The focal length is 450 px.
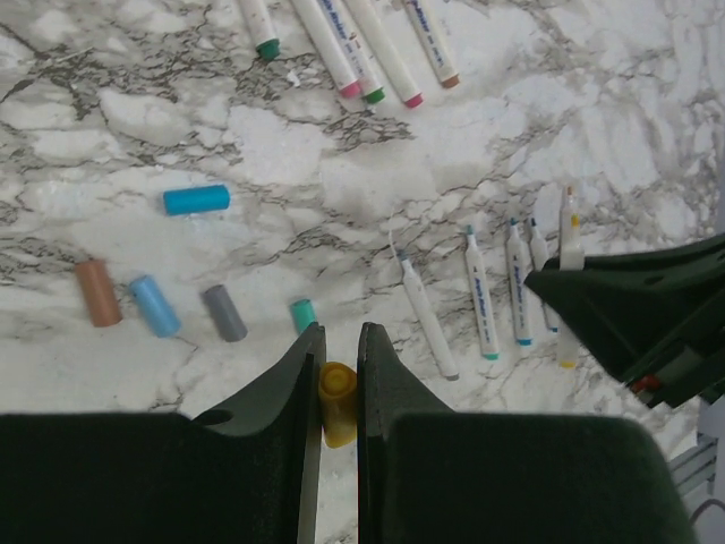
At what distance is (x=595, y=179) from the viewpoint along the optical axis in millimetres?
434

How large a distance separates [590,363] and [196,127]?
0.433 m

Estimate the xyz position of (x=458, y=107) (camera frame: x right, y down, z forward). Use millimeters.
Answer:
(67, -125, 324)

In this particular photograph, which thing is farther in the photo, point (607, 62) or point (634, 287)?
point (607, 62)

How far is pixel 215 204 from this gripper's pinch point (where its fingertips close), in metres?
0.119

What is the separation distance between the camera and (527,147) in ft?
1.218

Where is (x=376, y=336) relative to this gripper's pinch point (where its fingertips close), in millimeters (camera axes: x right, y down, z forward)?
(10, -2, -21)

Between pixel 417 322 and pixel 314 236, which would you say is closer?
pixel 314 236

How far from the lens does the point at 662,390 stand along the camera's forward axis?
0.226 m

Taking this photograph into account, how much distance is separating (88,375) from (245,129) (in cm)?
14.6

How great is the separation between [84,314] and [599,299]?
0.874 ft

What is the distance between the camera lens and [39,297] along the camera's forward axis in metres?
0.196

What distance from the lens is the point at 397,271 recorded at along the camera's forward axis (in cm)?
30.7

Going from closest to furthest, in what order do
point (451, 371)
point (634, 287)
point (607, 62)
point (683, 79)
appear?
1. point (634, 287)
2. point (451, 371)
3. point (607, 62)
4. point (683, 79)

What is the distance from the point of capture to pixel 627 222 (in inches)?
18.78

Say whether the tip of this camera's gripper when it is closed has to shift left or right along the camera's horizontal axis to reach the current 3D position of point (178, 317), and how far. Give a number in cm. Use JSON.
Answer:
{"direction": "left", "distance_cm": 9.1}

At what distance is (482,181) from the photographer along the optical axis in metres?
0.346

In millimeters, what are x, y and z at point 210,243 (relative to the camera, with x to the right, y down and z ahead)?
(-83, -19, 235)

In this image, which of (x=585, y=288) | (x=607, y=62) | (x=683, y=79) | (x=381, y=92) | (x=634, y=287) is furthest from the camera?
(x=683, y=79)

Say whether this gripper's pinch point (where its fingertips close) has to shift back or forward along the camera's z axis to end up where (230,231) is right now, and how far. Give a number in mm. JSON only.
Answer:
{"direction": "forward", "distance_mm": 92}

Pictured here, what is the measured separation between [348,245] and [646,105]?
40.5 centimetres

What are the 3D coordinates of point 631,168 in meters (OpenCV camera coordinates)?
(0.284, -0.118, 0.472)

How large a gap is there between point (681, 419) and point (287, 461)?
73.0 centimetres

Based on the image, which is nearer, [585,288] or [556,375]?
[585,288]

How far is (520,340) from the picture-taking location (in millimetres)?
384

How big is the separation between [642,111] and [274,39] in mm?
427

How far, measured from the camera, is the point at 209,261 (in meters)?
0.236
